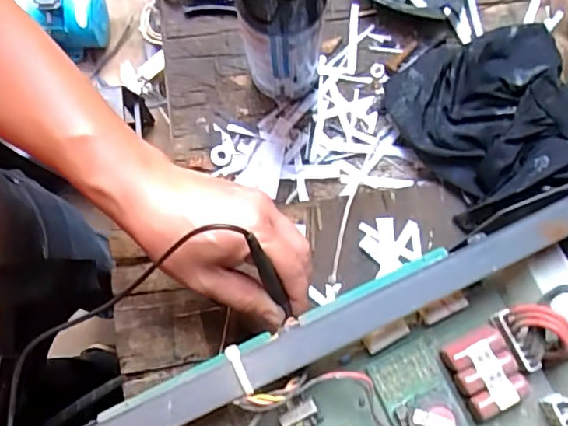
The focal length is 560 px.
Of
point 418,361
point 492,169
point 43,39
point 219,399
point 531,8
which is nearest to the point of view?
point 219,399

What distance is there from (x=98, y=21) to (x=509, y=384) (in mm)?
1390

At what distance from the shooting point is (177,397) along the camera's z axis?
23.8 cm

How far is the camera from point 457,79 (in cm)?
45.0

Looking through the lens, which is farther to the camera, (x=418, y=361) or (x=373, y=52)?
(x=373, y=52)

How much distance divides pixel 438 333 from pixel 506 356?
0.108ft

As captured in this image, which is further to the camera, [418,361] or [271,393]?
[418,361]

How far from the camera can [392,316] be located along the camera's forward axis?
23.9 cm

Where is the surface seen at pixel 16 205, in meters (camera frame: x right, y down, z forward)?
(-0.223, -0.006, 0.471)

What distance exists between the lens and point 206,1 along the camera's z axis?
0.51m

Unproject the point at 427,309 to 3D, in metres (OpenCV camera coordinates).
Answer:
(0.068, 0.045, 0.263)

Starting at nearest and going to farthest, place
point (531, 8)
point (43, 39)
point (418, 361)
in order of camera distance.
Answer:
point (418, 361), point (43, 39), point (531, 8)

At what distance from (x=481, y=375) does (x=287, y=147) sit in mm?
290

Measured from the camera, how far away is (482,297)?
0.884 feet

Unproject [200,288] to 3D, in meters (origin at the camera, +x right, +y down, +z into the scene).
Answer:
(-0.051, 0.046, 0.344)

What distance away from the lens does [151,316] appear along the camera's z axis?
453mm

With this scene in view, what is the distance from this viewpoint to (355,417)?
265mm

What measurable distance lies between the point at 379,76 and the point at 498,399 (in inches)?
12.78

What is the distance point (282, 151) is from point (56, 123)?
0.21 meters

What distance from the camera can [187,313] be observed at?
45.3cm

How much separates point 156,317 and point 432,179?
0.852 feet

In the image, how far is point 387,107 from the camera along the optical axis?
18.40 inches

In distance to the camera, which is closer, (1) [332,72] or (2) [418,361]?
(2) [418,361]
